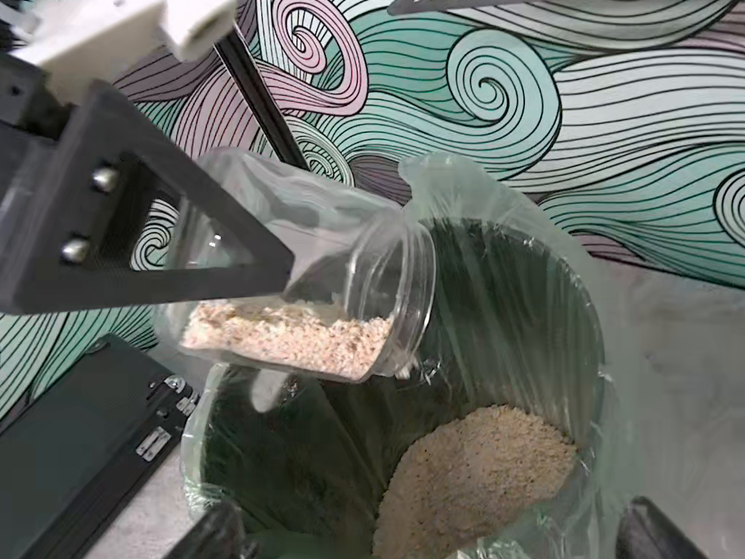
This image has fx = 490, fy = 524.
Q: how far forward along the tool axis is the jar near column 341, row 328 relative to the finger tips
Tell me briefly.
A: Estimated 4.1 inches.
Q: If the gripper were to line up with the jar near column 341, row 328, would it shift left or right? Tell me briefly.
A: The answer is left.
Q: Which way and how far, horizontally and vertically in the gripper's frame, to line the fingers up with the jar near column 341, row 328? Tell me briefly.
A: Shift 1.3 inches left and 1.2 inches down.
